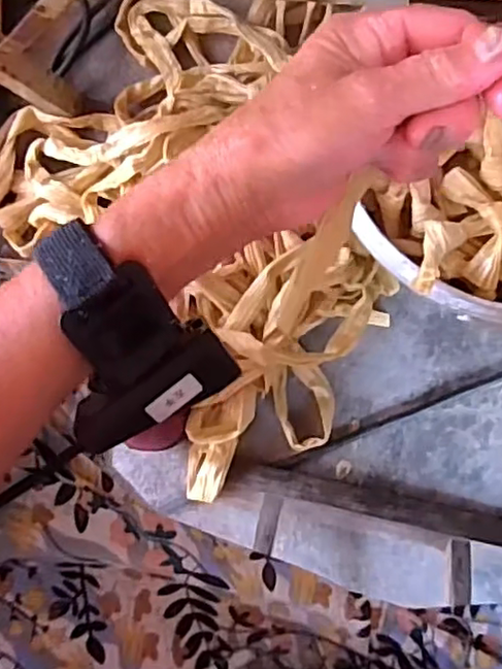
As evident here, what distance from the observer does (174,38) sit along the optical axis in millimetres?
669

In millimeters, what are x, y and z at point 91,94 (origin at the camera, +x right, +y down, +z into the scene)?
(-175, -264, 703)

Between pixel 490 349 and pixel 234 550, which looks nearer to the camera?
pixel 234 550

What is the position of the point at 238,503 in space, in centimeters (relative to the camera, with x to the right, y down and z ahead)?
(-1.2, 17.0, 69.8)

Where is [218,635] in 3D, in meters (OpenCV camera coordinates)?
(-0.015, 0.145, 0.340)

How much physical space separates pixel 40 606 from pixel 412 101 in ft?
0.850

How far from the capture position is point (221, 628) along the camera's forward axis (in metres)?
0.340

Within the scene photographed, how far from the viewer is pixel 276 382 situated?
2.192ft

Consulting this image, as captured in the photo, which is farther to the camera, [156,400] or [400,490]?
[400,490]

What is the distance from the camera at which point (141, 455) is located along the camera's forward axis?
69.6 cm

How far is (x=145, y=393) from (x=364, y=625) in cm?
15.4

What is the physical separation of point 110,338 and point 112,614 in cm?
15.3

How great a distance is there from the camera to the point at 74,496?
0.991 feet

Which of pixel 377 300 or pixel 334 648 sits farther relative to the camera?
pixel 377 300

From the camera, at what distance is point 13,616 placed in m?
0.296

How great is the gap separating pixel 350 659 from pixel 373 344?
0.370 meters

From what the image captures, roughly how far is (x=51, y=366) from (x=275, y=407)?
44.5 cm

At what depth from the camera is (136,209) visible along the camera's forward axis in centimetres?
23.2

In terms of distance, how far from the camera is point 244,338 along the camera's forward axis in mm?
563

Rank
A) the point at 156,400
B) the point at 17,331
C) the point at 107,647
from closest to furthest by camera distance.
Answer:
the point at 17,331, the point at 156,400, the point at 107,647

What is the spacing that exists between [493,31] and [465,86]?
0.021m

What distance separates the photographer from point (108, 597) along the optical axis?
0.318 metres

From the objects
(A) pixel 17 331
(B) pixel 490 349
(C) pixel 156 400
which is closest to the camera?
(A) pixel 17 331
